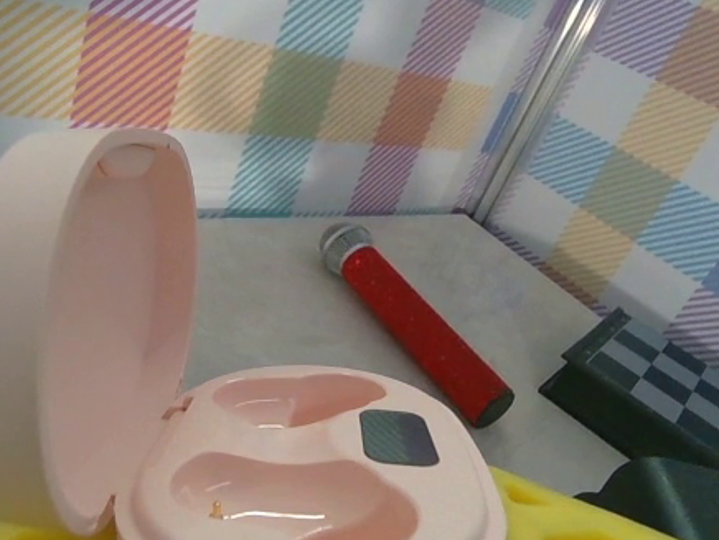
Comparing the spot at <319, 38> and the pink charging case seen at <300, 525>, the smaller distance from the camera belongs to the pink charging case seen at <300, 525>.
Comparing the spot at <98, 483> and the spot at <205, 68>, the smaller distance from the camera belongs to the spot at <98, 483>.
Comparing the spot at <358, 516> and the spot at <324, 185>, the smaller distance from the camera belongs to the spot at <358, 516>.
